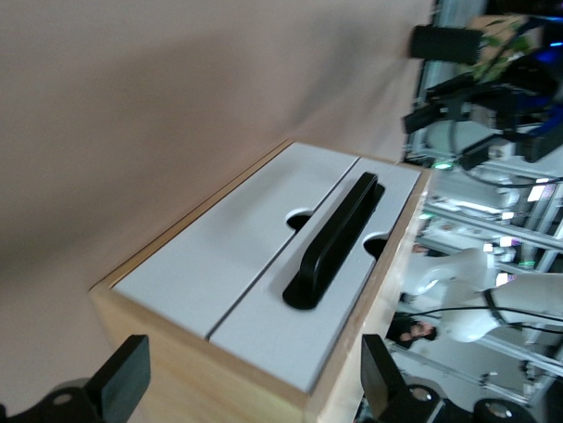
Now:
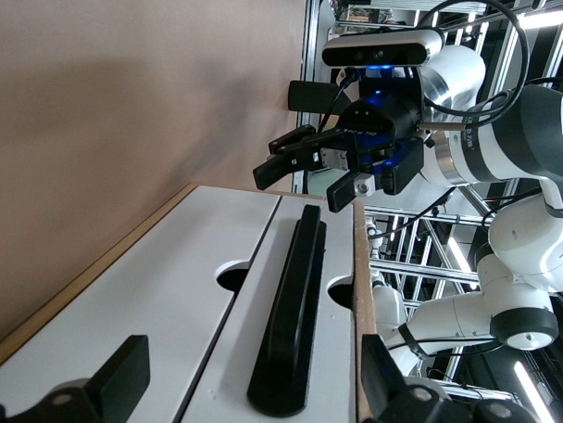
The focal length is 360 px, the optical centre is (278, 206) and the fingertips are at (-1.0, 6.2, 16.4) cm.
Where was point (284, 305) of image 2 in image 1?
[315, 244]
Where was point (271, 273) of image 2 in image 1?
[326, 221]
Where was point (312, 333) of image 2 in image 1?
[338, 268]
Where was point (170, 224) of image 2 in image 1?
[265, 173]
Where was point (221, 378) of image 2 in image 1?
[270, 283]
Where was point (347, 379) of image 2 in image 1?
[350, 300]
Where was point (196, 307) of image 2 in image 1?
[267, 237]
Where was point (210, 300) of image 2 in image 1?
[277, 234]
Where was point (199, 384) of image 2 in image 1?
[257, 283]
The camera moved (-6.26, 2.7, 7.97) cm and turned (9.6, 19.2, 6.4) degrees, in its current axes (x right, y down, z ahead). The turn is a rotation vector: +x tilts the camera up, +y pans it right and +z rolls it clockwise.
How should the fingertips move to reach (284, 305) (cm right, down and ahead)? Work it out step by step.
Same point in image 1: (315, 244)
Lens distortion: small
Without the rotation = (315, 244) rotated by (-9.6, -19.2, -6.4) degrees = (200, 311)
Parallax in x = 200 - 284 = -84 px
Pixels from centre = 200 - 278 = -78 px
Depth = (focal length * move right - pixels from centre * move ahead) / parallax = (360 * (-6.26) - (-78) * 7.97) / (-84) = (-2253.6 - (-621.66)) / (-84) = -1631.94 / (-84) = 19.4 cm
Right of the camera = (x - centre x) * depth / focal length = (284 - 278) * 19.4 / 360 = 0.3 cm
Down from the camera = (y - centre y) * depth / focal length = (305 - 206) * 19.4 / 360 = 5.3 cm
Offset = (right, down, depth) - fingertips = (0.3, 5.3, 19.4) - (-1.0, 6.2, 16.4) = (1.3, -0.9, 3.0) cm
Between the fingers? no
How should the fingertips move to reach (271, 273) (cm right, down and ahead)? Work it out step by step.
Same point in image 1: (326, 221)
Lens distortion: small
Without the rotation = (326, 221) rotated by (-9.6, -19.2, -6.4) degrees = (209, 285)
Parallax in x = 209 - 271 = -62 px
Pixels from centre = 209 - 278 = -69 px
Depth = (focal length * move right - pixels from centre * move ahead) / parallax = (360 * (-6.26) - (-69) * 7.97) / (-62) = (-2253.6 - (-549.93)) / (-62) = -1703.67 / (-62) = 27.5 cm
Right of the camera = (x - centre x) * depth / focal length = (271 - 278) * 27.5 / 360 = -0.5 cm
Down from the camera = (y - centre y) * depth / focal length = (273 - 206) * 27.5 / 360 = 5.1 cm
Offset = (right, down, depth) - fingertips = (-0.5, 5.1, 27.5) - (-1.0, 6.2, 16.4) = (0.5, -1.1, 11.1) cm
Between the fingers? no
